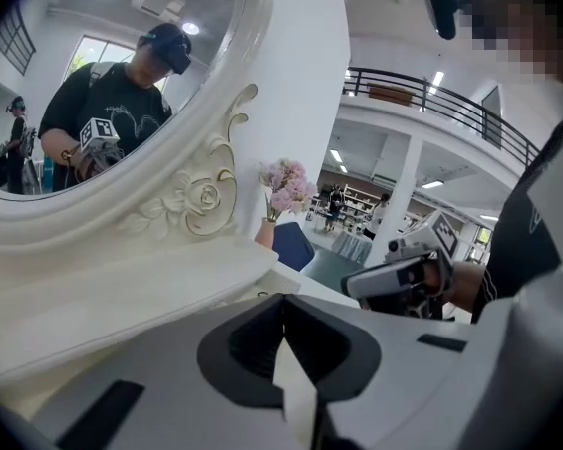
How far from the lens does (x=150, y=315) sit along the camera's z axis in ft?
0.376

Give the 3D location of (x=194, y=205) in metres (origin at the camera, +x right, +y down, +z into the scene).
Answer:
(-0.142, -0.032, 0.225)

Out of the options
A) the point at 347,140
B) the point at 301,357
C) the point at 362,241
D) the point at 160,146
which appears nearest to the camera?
the point at 301,357

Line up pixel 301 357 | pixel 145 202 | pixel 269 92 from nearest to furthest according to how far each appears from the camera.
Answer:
pixel 301 357 < pixel 145 202 < pixel 269 92

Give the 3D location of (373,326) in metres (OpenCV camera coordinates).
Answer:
(0.043, 0.047, 0.056)

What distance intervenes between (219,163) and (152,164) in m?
0.121

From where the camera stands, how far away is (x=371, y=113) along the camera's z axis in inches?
84.28

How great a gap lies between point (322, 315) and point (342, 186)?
5.030 metres

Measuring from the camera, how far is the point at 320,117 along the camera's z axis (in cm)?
63.0

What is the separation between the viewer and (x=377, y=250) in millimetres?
2304

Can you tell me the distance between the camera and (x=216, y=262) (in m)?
0.243

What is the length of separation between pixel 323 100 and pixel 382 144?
330.0cm

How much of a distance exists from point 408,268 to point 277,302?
0.518ft

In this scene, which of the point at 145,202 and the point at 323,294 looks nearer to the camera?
the point at 145,202

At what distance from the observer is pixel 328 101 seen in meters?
0.639

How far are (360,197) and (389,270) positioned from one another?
15.734ft

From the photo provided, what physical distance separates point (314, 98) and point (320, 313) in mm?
728

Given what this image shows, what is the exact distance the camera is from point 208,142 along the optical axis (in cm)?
20.7

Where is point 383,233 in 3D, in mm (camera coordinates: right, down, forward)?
(1692, 145, 2246)

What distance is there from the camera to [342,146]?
12.481 feet

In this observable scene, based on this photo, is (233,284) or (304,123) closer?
(233,284)

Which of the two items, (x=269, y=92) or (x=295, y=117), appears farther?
(x=295, y=117)

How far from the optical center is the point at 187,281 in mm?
183
